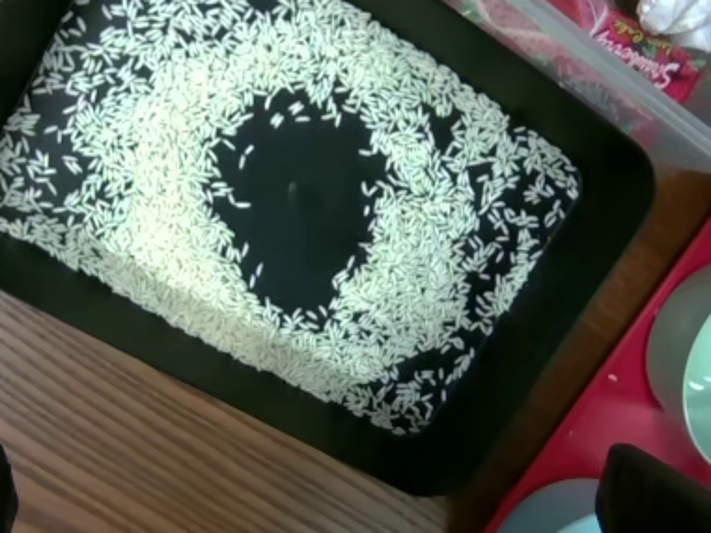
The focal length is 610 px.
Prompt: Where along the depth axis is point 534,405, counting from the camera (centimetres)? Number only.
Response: 33.5

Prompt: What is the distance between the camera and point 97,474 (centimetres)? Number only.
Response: 29.4

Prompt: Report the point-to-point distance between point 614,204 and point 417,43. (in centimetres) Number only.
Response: 11.9

